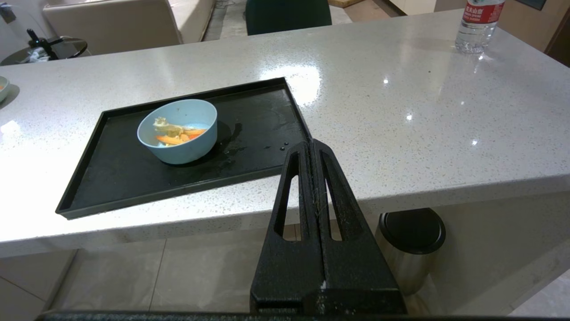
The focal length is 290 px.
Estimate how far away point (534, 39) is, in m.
2.059
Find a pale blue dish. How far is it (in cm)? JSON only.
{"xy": [178, 130], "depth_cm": 45.7}
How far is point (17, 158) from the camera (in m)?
0.459
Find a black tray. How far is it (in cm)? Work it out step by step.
Position in the image: (111, 187)
Edges: (76, 167), (302, 119)
Span in pixels = √((302 - 76)² + (167 - 119)²) = 231 px
Physical span ≈ 35.2 cm
Depth = focal length × physical span / span in pixels = 290 × 35.2 / 231 = 44.2 cm
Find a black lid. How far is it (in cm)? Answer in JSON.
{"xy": [412, 241], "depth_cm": 90.8}
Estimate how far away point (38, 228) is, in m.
0.369
